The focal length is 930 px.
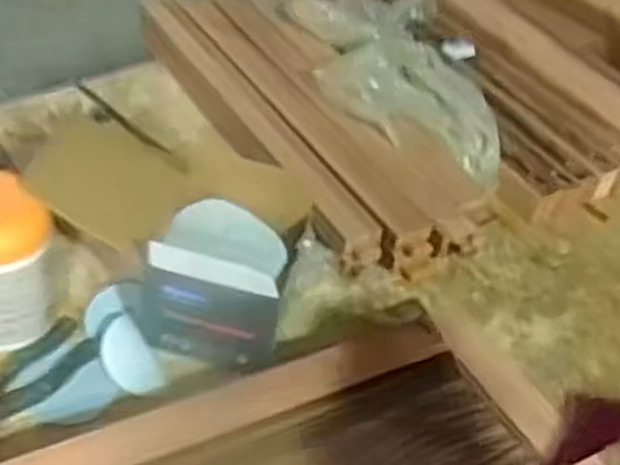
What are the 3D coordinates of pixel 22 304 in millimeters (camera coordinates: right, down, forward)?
(-269, 67, 850)

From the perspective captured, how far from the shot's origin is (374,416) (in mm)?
864

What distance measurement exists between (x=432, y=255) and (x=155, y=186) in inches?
12.03

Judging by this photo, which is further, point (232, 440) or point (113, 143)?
point (113, 143)

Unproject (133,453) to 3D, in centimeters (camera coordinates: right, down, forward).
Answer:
(-15.2, 19.1, 78.4)

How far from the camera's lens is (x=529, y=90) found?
4.233 ft

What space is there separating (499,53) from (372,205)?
1.367 ft

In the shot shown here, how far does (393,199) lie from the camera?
1.037 m

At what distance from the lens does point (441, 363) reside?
2.916 ft

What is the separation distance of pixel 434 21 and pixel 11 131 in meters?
0.621

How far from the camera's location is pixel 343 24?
50.22 inches

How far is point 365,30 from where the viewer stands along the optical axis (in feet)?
4.188

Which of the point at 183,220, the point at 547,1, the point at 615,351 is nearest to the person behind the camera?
the point at 183,220

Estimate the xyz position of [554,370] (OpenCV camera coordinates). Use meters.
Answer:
(0.243, 0.140, 0.959)

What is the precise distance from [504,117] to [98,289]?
563mm

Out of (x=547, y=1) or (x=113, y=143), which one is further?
(x=547, y=1)

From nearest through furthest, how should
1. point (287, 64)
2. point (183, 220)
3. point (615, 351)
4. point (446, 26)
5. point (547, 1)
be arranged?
point (183, 220), point (615, 351), point (287, 64), point (446, 26), point (547, 1)

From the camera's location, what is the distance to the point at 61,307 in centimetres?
93.6

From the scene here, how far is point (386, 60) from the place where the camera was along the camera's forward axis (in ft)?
4.037

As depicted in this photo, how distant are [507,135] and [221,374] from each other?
519mm

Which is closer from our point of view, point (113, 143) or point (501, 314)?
point (113, 143)

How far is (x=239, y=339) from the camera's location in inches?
34.27

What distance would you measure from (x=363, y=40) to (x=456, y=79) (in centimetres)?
14.3
